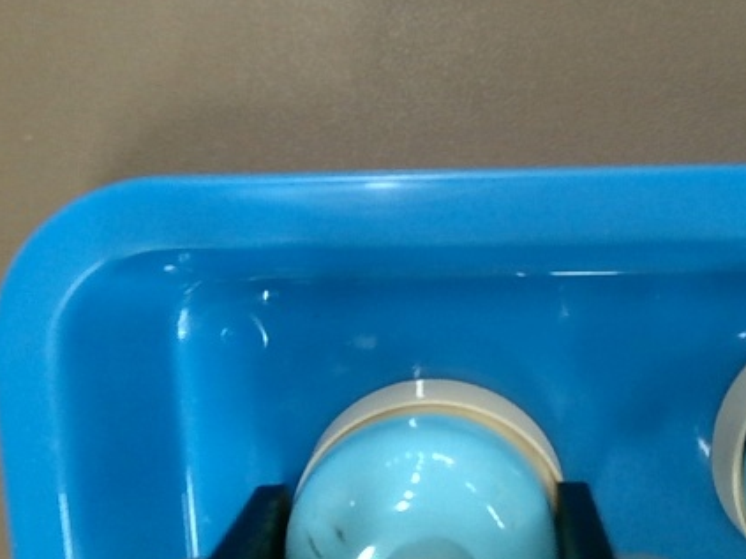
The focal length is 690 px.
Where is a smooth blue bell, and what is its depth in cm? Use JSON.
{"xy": [425, 515], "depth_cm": 12.5}
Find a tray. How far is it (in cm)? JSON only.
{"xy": [74, 367], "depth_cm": 13.7}
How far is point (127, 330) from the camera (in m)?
0.148
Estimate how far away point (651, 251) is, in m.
0.135
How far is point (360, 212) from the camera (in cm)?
12.9
